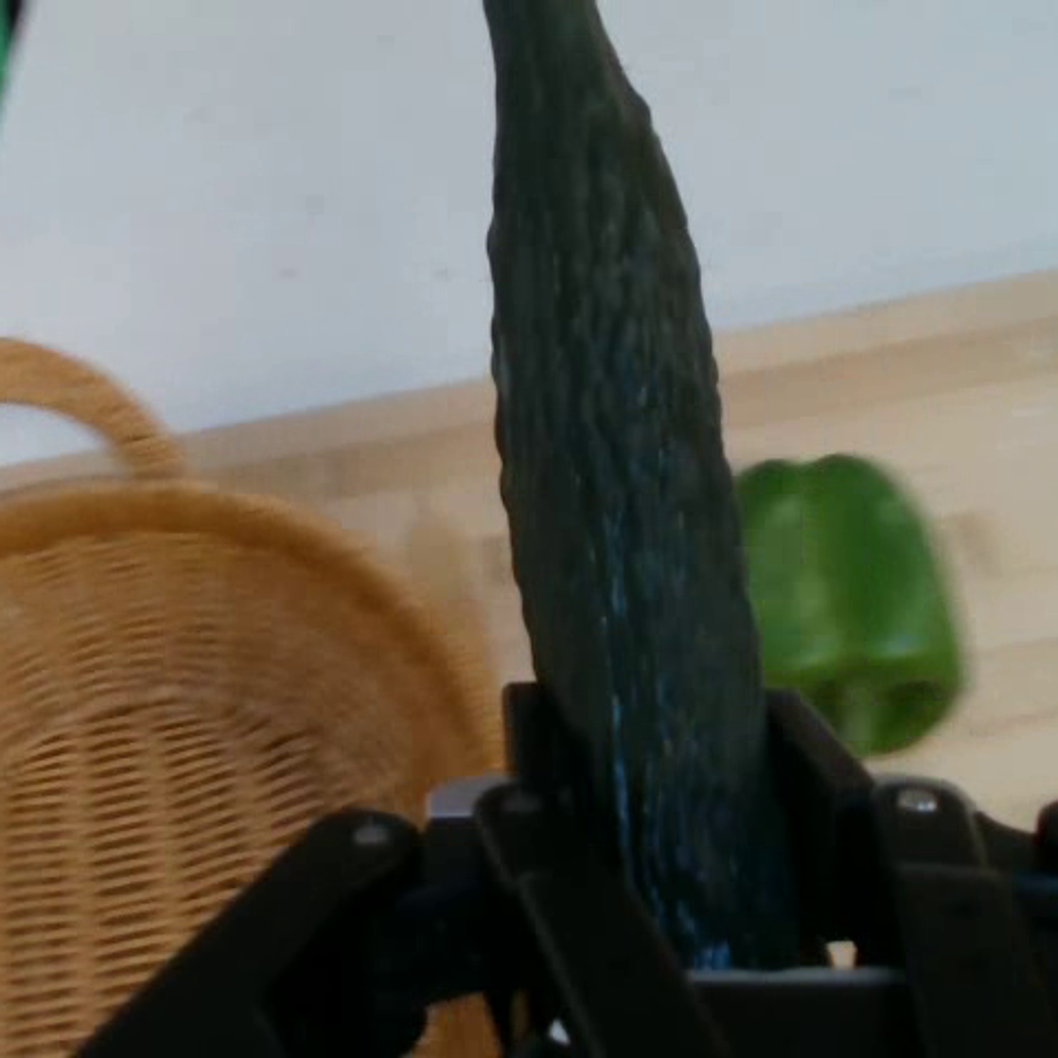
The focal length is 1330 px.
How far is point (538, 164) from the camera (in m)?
0.16
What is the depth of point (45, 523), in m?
0.42
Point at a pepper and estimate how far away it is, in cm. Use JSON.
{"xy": [849, 600], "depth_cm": 36.7}
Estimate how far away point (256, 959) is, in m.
0.11
